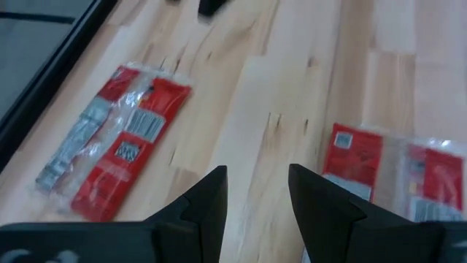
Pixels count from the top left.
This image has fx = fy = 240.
Estimate the distance between the camera and the red popcorn packet at [106, 186]. Measure in mm. Return JSON. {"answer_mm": 215}
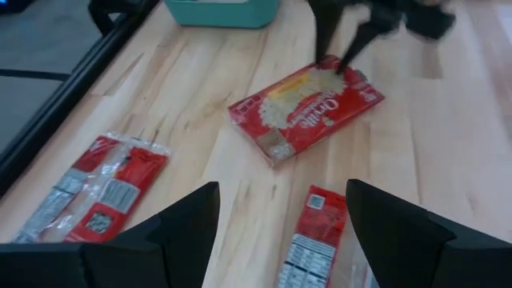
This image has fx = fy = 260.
Estimate the distance between the camera and the red popcorn packet at [301, 109]. Measure in mm. Return JSON. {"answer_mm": 303}
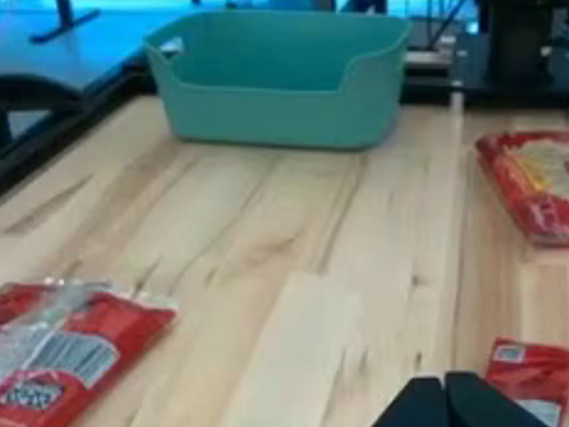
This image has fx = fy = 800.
Estimate the distance between the camera and the basket. Measure in mm. Return JSON. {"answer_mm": 706}
